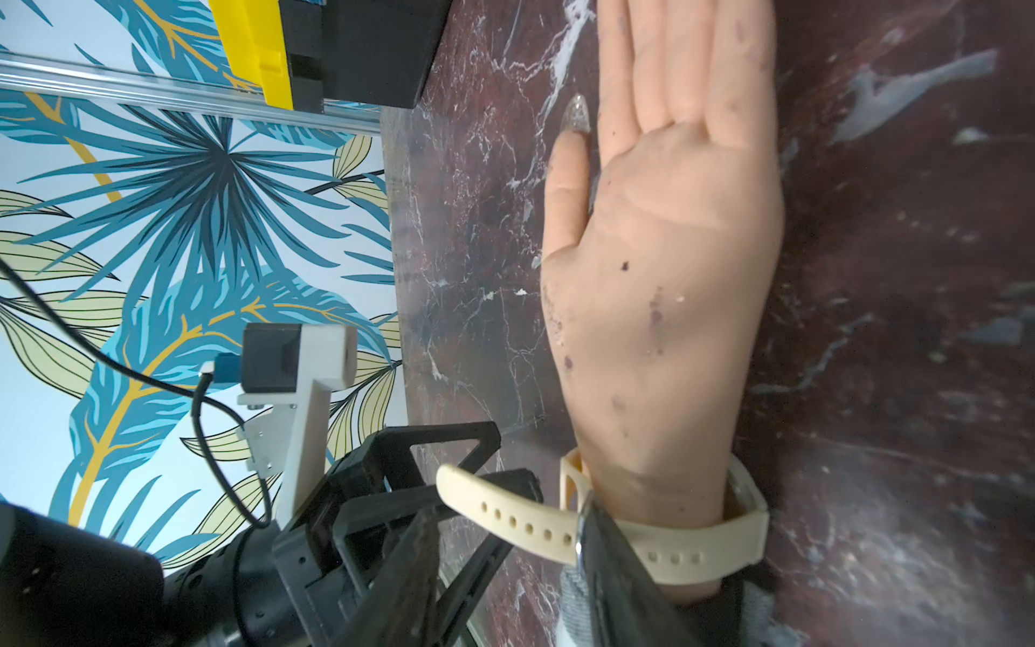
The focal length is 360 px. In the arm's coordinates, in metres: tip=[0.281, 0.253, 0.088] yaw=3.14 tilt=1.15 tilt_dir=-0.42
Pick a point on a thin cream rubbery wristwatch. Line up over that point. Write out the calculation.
Thin cream rubbery wristwatch: pixel (695, 556)
Going straight down, the gripper lands at: (610, 495)
Gap right in the image ≈ 0.020 m
Gap up in the image ≈ -0.008 m
Image right, in the arm's axes = (cos(yaw), sin(yaw)) = (cos(3.14), sin(3.14)) = (-1.000, 0.002)
Image up, in the arm's axes = (-sin(yaw), cos(yaw)) = (-0.002, -1.000)
Move = gap right · image right + gap up · image up = 0.020 · (-1.000, 0.002) + (-0.008) · (-0.002, -1.000) = (-0.020, 0.008) m
Target = tip + move = (0.281, 0.253) + (-0.020, 0.008) = (0.261, 0.261) m
Length of the move = √((-0.020)² + 0.008²) = 0.022 m
Lined up to begin with (within 0.02 m)? 0.022 ≥ 0.02, so no
